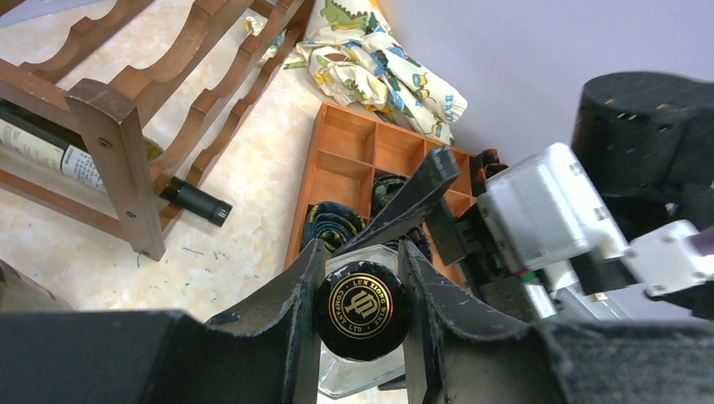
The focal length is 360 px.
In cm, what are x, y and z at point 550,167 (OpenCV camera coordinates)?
(7.8, -1.4, 15.1)

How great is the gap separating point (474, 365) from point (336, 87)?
57.1 cm

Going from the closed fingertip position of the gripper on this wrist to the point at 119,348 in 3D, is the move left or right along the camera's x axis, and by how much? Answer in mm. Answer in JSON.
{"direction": "left", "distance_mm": 22}

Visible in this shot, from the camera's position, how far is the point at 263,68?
20.81 inches

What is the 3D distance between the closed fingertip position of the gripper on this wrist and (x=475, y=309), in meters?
0.075

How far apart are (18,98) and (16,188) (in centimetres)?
21.3

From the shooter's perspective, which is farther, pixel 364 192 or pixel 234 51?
pixel 234 51

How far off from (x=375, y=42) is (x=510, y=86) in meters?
0.217

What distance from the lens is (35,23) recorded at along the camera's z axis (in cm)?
45.8

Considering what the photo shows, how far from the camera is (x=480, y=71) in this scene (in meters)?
0.569

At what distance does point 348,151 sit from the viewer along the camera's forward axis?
0.571m

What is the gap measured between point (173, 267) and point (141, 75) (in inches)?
10.35

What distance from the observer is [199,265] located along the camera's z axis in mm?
421

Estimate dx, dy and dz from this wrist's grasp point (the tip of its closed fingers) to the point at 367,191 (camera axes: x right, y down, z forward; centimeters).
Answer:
(0.6, -3.4, 36.6)

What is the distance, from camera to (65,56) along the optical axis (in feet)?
1.432

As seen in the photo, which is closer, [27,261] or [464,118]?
[27,261]

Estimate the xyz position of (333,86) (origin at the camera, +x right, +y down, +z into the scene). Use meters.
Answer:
(-0.048, -0.184, 0.577)

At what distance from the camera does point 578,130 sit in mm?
205

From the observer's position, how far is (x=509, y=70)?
54.4 centimetres

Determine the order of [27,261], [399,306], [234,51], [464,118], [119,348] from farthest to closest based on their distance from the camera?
[464,118] > [234,51] > [27,261] > [399,306] > [119,348]

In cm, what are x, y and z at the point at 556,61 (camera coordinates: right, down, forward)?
(27.0, -19.5, 50.2)

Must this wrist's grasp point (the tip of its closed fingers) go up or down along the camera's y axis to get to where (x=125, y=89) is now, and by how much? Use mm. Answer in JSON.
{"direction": "up", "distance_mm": 81}

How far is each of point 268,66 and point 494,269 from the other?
0.447 meters

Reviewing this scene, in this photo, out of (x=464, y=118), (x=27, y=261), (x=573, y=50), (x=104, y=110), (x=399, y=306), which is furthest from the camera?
(x=464, y=118)

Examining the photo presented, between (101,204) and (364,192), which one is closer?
(101,204)

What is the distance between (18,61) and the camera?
43.1 cm

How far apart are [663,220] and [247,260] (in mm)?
400
